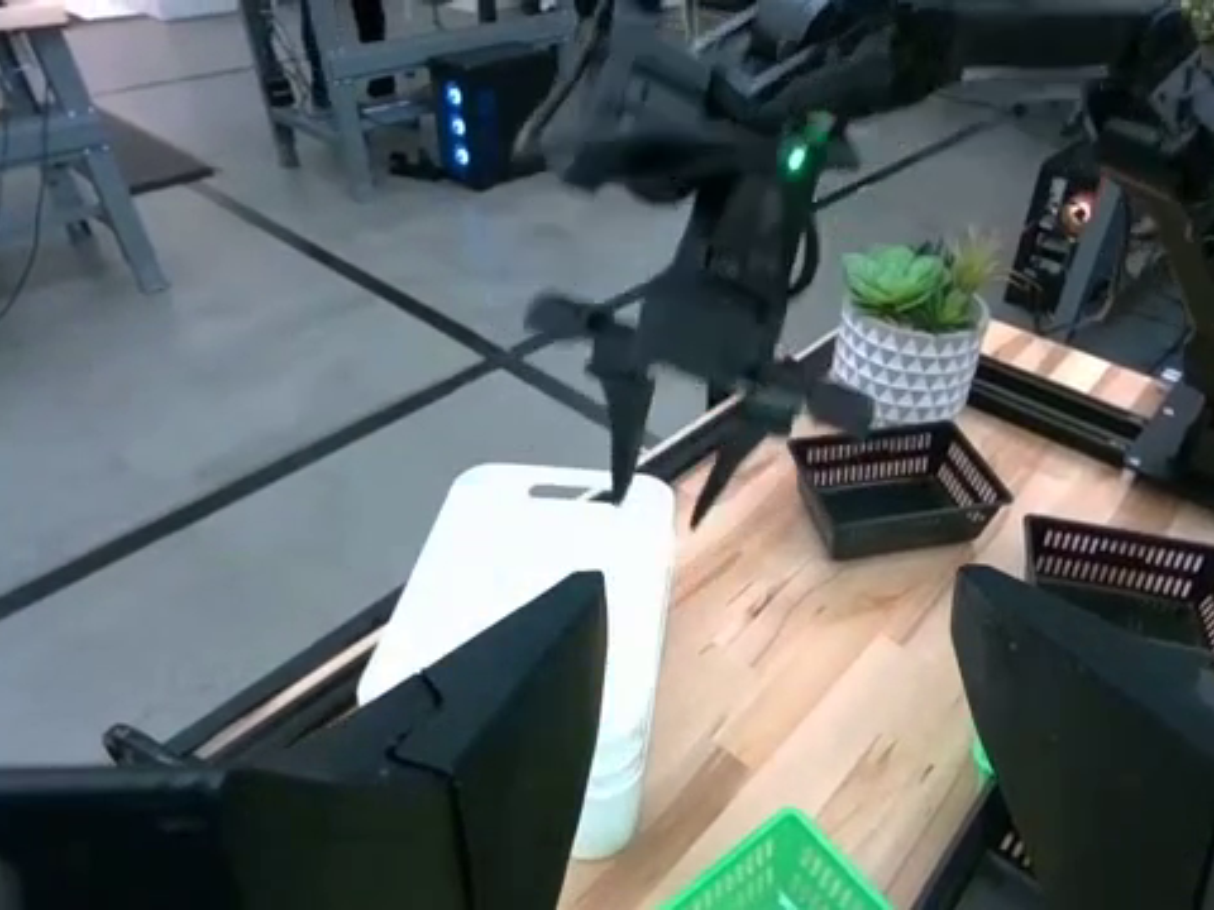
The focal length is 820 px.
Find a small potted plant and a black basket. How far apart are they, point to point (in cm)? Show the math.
Small potted plant: pixel (911, 329), depth ≈ 70.5 cm
Black basket: pixel (901, 489), depth ≈ 72.7 cm
Difference in the image plane ≈ 13.8 cm
Depth difference = 72.7 - 70.5 = 2.2 cm
Distance = √(difference in the image plane² + depth difference²) = √(13.8² + 2.2²) = 14.0 cm
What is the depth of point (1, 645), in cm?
159.7
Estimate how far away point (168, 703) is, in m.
1.511
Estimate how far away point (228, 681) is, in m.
1.555
